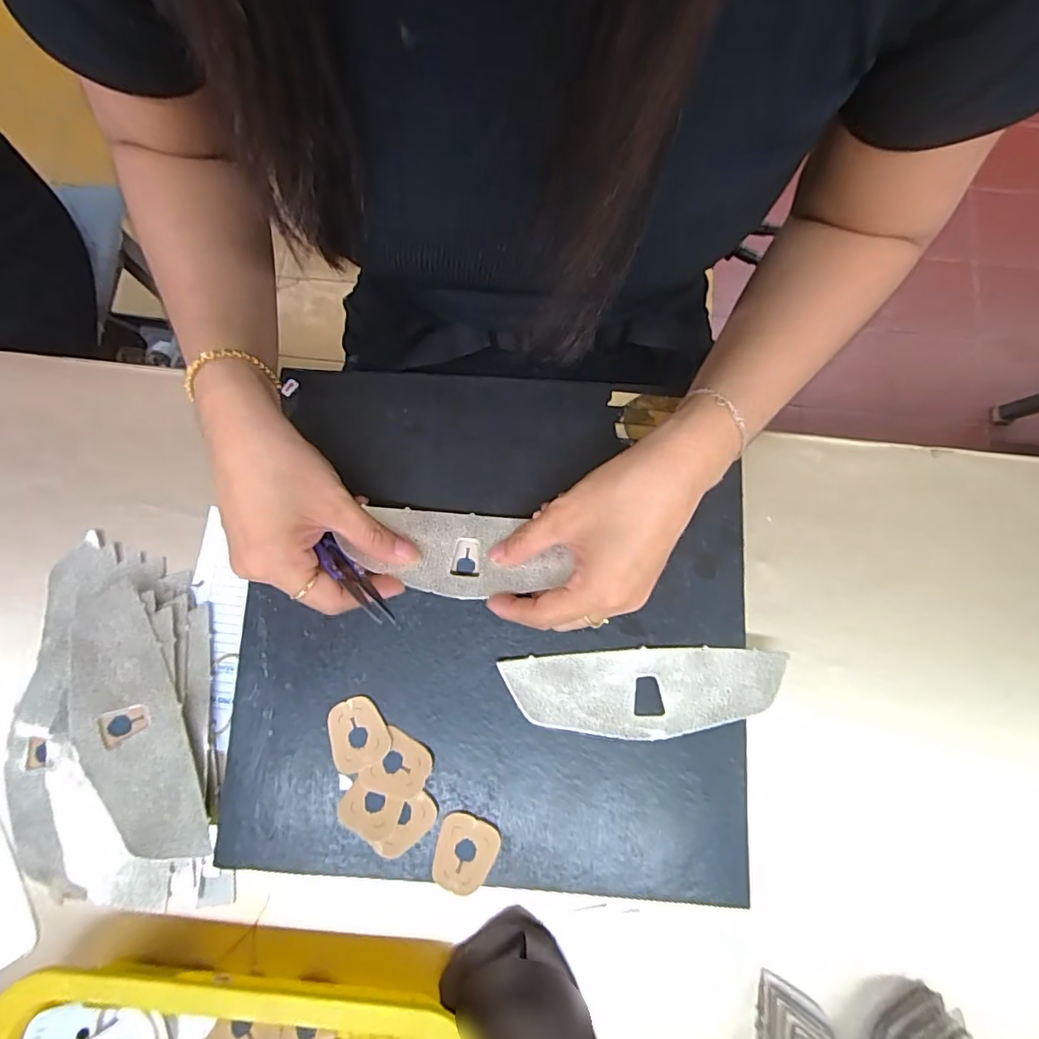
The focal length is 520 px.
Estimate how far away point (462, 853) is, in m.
0.29
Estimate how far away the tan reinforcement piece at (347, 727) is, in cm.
30.1
